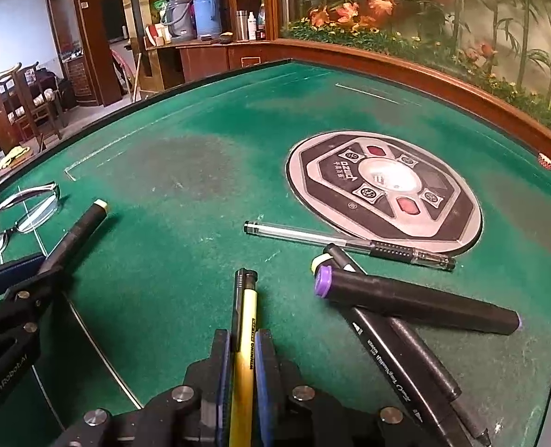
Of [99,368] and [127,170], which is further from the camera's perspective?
[127,170]

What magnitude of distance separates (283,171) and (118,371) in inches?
7.91

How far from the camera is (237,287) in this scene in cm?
13.8

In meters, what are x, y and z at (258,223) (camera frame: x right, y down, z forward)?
(-0.011, 0.000, 0.190)

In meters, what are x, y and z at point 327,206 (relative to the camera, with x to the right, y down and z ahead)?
(0.040, -0.013, 0.215)

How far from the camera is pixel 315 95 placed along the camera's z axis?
1.419 feet

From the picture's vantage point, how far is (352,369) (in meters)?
0.124

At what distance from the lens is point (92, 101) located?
3081 millimetres

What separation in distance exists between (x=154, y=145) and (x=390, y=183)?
0.837 feet

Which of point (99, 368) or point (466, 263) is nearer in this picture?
point (99, 368)

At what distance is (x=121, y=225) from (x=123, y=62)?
3.754m

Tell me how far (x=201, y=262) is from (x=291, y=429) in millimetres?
126

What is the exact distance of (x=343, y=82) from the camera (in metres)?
0.517

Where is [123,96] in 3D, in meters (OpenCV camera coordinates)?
(-1.988, -1.825, 3.210)

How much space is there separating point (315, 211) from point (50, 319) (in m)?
0.202

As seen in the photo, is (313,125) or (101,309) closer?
(101,309)

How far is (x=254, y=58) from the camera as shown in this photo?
137.9 centimetres

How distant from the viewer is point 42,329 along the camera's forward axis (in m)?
0.127

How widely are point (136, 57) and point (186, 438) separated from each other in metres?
2.628

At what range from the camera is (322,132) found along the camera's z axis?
31.7 centimetres

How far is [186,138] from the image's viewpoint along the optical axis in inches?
12.19

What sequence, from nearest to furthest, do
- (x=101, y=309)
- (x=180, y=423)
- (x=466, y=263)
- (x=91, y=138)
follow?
(x=180, y=423) → (x=101, y=309) → (x=466, y=263) → (x=91, y=138)

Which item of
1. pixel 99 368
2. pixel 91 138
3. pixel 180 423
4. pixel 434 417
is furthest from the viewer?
pixel 91 138
